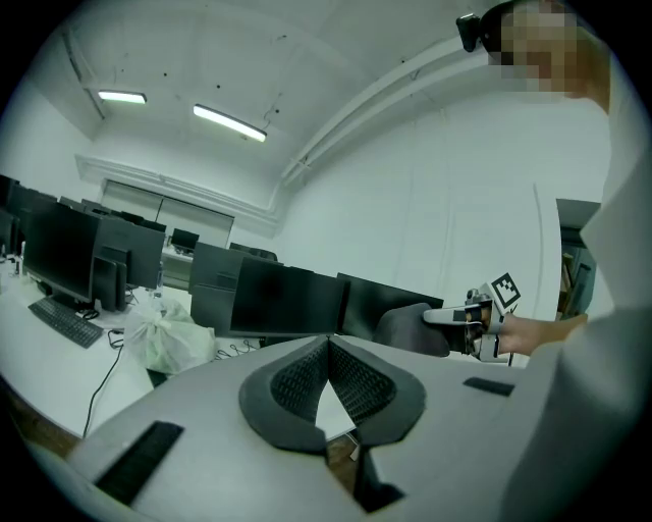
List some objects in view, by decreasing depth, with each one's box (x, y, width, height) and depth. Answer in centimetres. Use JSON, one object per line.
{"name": "black computer monitor", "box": [337, 273, 106, 68], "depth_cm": 85.3}
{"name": "black computer monitor", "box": [188, 242, 60, 52], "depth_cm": 75.9}
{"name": "black computer monitor", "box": [231, 256, 113, 81], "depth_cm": 62.5}

